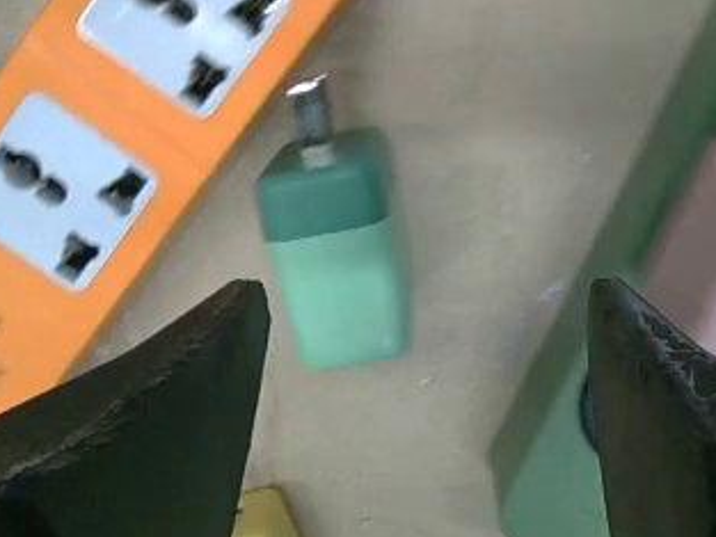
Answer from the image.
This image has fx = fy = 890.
Before I go further, how long is the green plug? 6 cm
Looking at the picture, what's the actual width of the green plug? 3 cm
